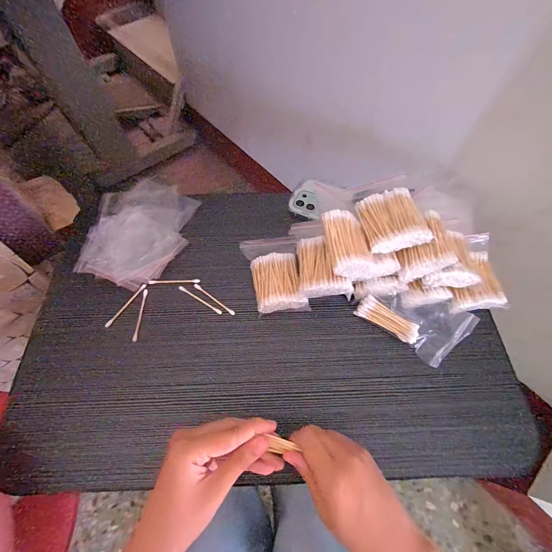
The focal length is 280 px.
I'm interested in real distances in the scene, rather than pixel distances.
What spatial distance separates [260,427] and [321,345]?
16.1 centimetres

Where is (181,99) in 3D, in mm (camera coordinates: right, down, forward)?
(-379, -709, 1122)

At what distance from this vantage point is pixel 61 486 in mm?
292

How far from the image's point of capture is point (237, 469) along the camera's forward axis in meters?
0.24

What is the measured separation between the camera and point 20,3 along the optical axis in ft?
1.63

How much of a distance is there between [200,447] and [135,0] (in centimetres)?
187.3

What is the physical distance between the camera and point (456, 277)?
1.076ft

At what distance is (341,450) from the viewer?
0.805 feet

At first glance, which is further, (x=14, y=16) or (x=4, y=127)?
(x=14, y=16)

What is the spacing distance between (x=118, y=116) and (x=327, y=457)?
4.802ft

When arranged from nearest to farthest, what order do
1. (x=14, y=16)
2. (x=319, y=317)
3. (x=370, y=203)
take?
(x=370, y=203) → (x=319, y=317) → (x=14, y=16)

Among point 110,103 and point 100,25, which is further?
point 110,103

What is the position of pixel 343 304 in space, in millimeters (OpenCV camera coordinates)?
(93, 39, 385)

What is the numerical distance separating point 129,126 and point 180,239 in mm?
1144

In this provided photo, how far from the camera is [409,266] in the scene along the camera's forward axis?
0.33m

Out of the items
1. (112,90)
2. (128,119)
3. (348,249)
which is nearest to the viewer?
(348,249)

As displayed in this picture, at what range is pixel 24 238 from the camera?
1.557 feet

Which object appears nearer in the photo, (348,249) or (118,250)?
(348,249)

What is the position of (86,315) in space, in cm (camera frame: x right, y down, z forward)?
(-24.1, 5.0, 35.7)

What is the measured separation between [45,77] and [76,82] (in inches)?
4.41

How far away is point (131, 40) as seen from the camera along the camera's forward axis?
1.36m

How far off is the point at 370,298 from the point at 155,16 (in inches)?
71.42

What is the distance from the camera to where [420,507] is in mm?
662
